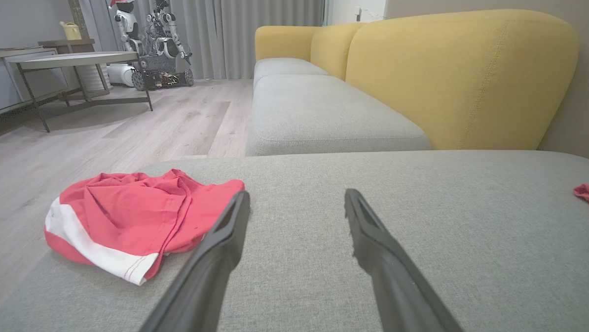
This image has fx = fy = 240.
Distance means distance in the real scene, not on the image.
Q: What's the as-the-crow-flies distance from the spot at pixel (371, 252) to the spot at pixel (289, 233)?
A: 0.215 m
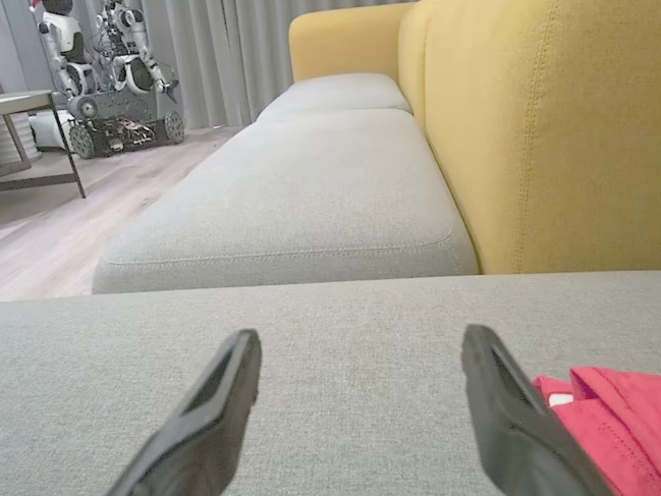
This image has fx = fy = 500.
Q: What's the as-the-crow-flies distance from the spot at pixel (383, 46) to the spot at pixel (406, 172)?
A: 2.082 m
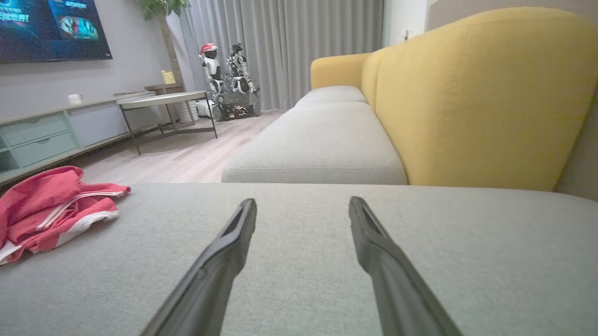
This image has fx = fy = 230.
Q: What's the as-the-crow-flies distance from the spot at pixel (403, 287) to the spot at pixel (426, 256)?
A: 0.237 m
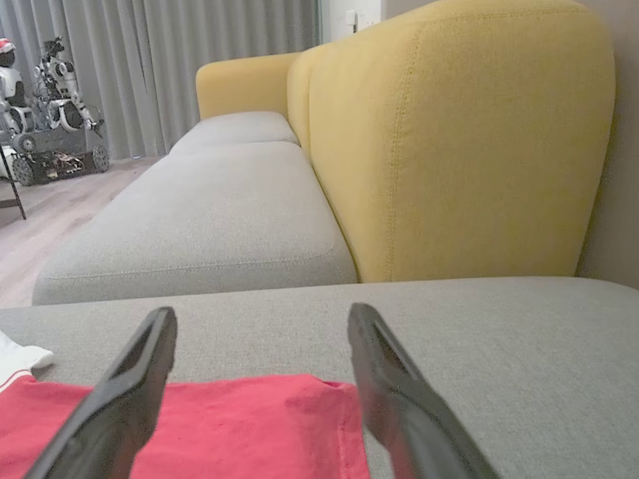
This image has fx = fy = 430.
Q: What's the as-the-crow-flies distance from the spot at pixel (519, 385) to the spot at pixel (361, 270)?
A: 0.422 m
